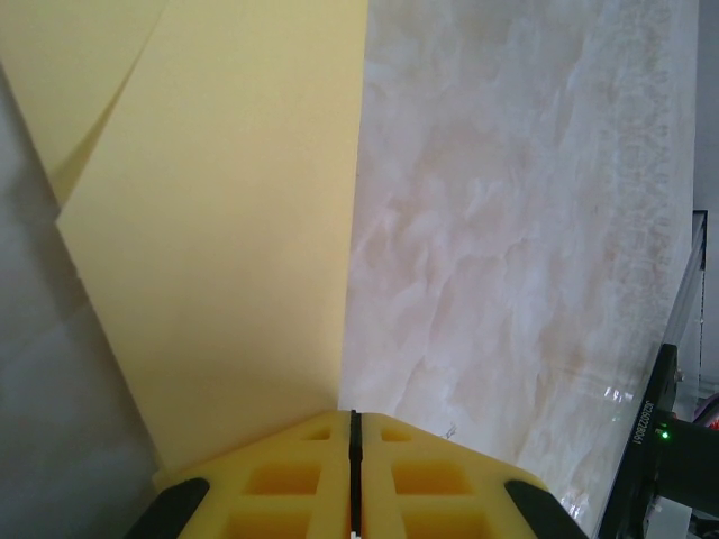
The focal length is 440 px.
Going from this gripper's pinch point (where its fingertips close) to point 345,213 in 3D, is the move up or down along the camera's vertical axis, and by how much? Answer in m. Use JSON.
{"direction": "up", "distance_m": 0.046}

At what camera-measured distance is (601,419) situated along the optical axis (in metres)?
0.267

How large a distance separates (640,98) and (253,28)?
0.897 feet

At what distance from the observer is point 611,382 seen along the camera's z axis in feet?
0.900

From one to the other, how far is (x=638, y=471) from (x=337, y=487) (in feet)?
1.184

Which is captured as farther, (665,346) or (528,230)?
(665,346)

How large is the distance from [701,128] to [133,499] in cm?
59.6

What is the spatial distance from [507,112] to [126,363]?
0.130m

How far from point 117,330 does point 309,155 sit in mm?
42

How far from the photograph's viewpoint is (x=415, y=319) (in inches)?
4.54

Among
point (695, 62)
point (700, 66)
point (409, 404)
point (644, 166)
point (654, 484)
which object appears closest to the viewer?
point (409, 404)

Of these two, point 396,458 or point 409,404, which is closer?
point 396,458

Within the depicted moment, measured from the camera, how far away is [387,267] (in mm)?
105

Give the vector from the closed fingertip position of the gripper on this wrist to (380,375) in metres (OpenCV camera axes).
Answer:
(0.006, -0.009, 0.014)

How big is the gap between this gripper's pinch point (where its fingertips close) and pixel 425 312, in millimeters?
39

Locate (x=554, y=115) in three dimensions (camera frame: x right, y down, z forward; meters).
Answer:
(0.078, -0.061, 0.168)

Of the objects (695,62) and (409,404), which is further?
(695,62)

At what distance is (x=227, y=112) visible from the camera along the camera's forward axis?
6.6 cm

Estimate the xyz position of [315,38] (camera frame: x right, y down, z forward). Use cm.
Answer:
(-0.6, -4.0, 7.5)

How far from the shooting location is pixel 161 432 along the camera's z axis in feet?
0.220

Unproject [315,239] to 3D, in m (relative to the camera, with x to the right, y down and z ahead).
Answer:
(-0.007, -0.006, 0.083)

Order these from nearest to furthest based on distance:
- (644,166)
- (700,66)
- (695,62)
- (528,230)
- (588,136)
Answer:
1. (528,230)
2. (588,136)
3. (644,166)
4. (695,62)
5. (700,66)

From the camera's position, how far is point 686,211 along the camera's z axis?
41.9cm

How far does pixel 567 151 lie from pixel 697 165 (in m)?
0.427

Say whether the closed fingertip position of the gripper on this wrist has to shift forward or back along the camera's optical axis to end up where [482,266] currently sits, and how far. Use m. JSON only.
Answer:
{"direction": "forward", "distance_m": 0.045}

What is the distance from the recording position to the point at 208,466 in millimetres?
68

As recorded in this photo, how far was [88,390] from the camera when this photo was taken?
61 mm
